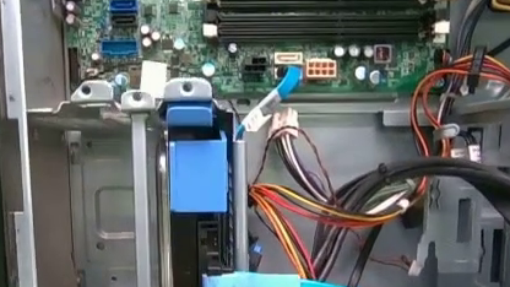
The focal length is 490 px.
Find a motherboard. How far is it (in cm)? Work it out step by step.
Pixel: (231, 0)
Opposite edges: (64, 6), (445, 6)
Apparent size = 445 - 64 = 381 px
Actual size ≈ 23.8 cm
Distance = focal length × actual size / apparent size = 490 × 23.8 / 381 = 30.6 cm
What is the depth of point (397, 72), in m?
0.316
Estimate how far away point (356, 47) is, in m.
0.303
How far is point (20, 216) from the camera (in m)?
0.171
